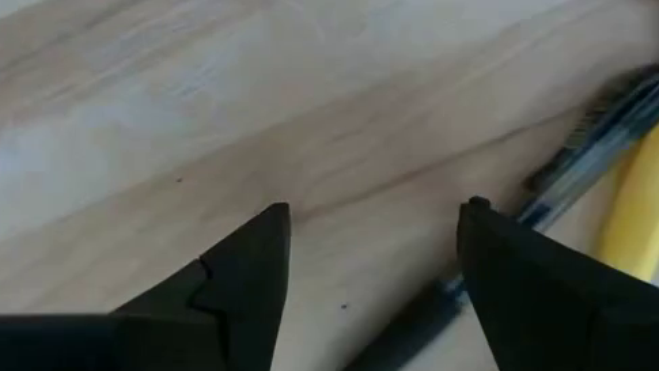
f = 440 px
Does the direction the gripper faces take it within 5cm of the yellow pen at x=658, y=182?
nope

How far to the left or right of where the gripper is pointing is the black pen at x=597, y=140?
6.1cm right

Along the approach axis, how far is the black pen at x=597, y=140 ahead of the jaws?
around 1.3cm

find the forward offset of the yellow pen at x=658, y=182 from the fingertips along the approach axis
around 1.0cm

